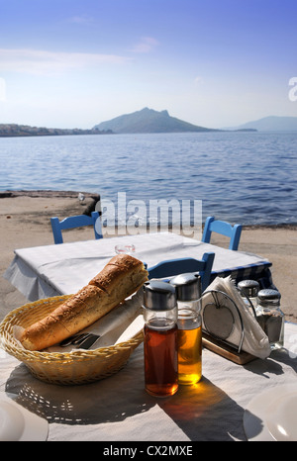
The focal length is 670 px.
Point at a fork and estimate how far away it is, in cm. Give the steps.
Location: (80, 340)
Opposite edges: (59, 343), (100, 336)
Size in the image = √((100 − 59)² + (343 − 336)²) = 42 px
Actual size ≈ 6.9 cm
Distance = focal length × actual size ÷ size in the image = 670 × 6.9 ÷ 42 = 110.1 cm
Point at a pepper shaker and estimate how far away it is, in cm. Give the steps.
Location: (270, 317)
Opposite edges: (265, 289), (277, 348)
Size in the image = √((277 − 265)² + (348 − 289)²) = 60 px
Actual size ≈ 10.6 cm
Distance = focal length × actual size ÷ size in the image = 670 × 10.6 ÷ 60 = 118.4 cm
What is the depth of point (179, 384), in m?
1.071
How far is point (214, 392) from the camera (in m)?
1.055
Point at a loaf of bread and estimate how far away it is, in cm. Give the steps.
Location: (87, 303)
Opposite edges: (25, 347), (143, 264)
Size in the image = √((143 − 25)² + (347 − 264)²) = 144 px
Actual size ≈ 24.4 cm
Distance = focal length × actual size ÷ size in the image = 670 × 24.4 ÷ 144 = 113.5 cm
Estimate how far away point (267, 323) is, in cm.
117.6
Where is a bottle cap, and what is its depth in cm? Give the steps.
Location: (159, 296)
Opposite edges: (144, 289), (175, 303)
Size in the image = √((175 − 144)² + (303 − 289)²) = 34 px
Actual size ≈ 5.1 cm
Distance = focal length × actual size ÷ size in the image = 670 × 5.1 ÷ 34 = 100.5 cm
